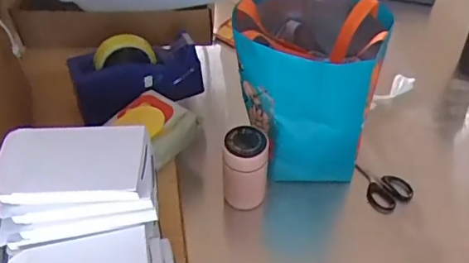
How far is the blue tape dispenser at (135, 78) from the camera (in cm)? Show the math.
Endpoints: (76, 94), (199, 60)
True size ≈ 20.9 cm
Apparent size = √((199 - 76)² + (94 - 60)²) = 128 px
Focal length ≈ 480 px
Distance = focal length × true size / apparent size = 480 × 20.9 / 128 = 78.4 cm
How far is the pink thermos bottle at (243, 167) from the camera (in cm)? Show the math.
Endpoints: (246, 125), (246, 210)
True size ≈ 12.4 cm
Apparent size = 210 - 125 = 85 px
Distance = focal length × true size / apparent size = 480 × 12.4 / 85 = 70.0 cm
